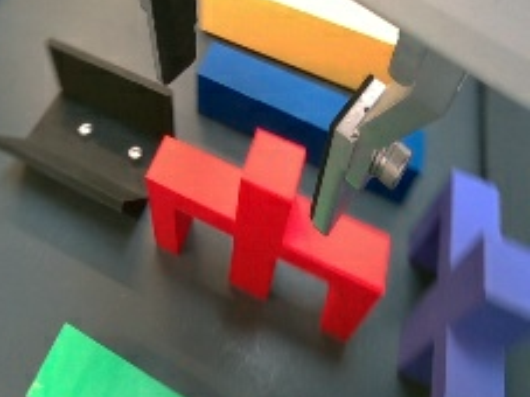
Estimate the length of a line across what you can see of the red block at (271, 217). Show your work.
Physical size ≈ 15.5 cm
Edge pixels: (155, 157), (384, 277)
Size in the image = √((384 − 155)² + (277 − 157)²) = 259 px
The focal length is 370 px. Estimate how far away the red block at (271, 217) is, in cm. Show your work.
Distance from the camera = focal length × physical size ÷ size in the image = 370 × 15.5 ÷ 259 = 22.1 cm
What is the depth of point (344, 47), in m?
0.351
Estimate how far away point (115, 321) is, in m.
0.264
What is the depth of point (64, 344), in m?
0.219
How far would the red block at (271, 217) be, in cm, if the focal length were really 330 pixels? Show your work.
Distance from the camera = focal length × physical size ÷ size in the image = 330 × 15.5 ÷ 259 = 19.7 cm
